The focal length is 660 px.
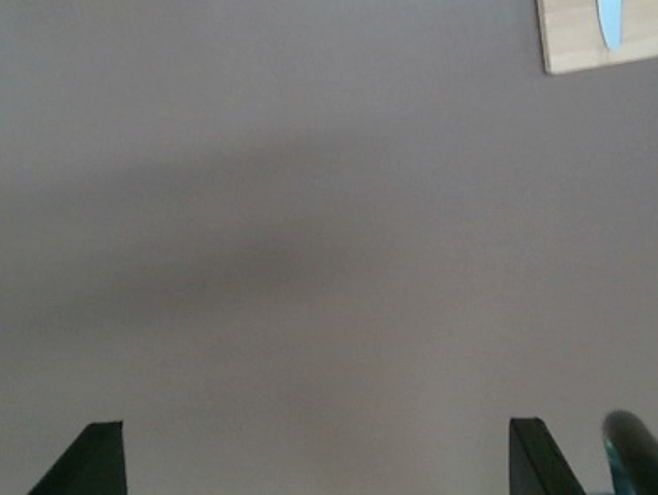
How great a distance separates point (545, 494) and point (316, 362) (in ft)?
1.814

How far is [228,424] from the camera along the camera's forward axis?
2.259 feet

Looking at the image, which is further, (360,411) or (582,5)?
(360,411)

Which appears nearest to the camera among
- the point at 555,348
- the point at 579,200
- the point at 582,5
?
the point at 582,5

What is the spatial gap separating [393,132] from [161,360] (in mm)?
322

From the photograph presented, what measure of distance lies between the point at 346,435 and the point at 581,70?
0.427 m

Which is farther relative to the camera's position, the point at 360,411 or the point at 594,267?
the point at 360,411

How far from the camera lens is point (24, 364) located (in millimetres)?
672

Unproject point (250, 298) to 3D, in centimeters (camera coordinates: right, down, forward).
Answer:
(-7.5, 4.8, 64.6)

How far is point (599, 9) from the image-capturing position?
21.52 inches

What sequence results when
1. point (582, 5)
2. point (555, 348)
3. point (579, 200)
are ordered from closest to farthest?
point (582, 5)
point (579, 200)
point (555, 348)

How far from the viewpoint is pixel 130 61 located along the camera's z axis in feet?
1.899

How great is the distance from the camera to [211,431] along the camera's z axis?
27.21 inches

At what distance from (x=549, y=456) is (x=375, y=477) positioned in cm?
60.9

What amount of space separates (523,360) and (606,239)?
0.482 ft

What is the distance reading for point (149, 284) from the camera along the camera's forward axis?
64.3 centimetres

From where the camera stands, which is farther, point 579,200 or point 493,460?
point 493,460

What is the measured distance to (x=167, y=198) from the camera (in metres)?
0.617

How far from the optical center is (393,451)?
2.280ft

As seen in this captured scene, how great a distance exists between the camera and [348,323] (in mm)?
652

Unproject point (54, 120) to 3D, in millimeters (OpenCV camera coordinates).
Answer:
(-249, -116, 597)

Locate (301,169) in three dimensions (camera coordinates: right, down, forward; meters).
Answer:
(-0.025, -0.073, 0.606)

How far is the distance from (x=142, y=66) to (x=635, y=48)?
44.2 centimetres
